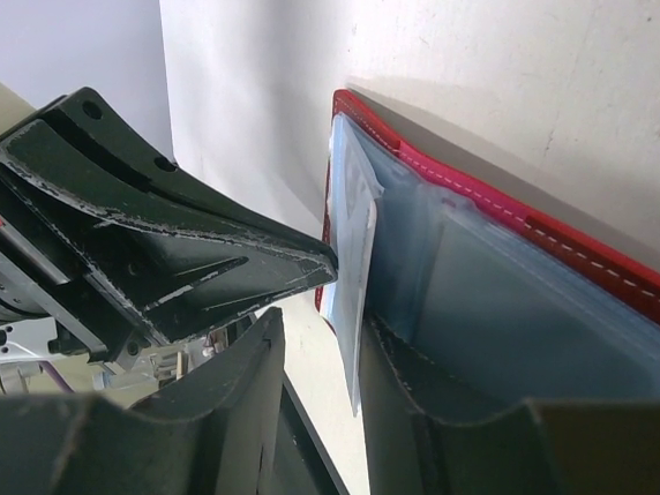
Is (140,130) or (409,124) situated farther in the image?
(140,130)

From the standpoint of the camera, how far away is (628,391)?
7.8 cm

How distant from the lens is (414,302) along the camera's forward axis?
0.434 ft

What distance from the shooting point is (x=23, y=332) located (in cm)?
38.4

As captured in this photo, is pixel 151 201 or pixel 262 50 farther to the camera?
pixel 262 50

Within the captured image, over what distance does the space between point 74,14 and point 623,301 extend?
2.306ft

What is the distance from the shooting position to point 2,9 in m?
0.551

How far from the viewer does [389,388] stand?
8.6 cm

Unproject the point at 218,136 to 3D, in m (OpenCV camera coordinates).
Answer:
(-0.092, -0.091, 0.374)

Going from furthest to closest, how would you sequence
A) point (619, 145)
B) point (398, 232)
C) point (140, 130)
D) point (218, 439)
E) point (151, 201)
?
point (140, 130) → point (151, 201) → point (398, 232) → point (619, 145) → point (218, 439)

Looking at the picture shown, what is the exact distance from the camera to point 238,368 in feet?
0.297

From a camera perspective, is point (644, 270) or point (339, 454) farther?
point (339, 454)

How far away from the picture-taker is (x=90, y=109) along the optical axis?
17.0 centimetres

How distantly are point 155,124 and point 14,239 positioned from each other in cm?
58.9

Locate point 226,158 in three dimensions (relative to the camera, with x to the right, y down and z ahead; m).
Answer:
(-0.082, -0.071, 0.361)

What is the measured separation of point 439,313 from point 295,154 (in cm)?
12.8

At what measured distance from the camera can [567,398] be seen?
89mm

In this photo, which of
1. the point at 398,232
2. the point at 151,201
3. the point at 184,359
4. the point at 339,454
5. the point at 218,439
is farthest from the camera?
the point at 184,359

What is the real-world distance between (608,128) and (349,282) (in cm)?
9.6

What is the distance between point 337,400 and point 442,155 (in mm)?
143

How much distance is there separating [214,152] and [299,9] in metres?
0.221

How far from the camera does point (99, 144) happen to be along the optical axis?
16.2 cm

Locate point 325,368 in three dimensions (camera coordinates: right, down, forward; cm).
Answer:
(-0.2, 6.2, 22.9)
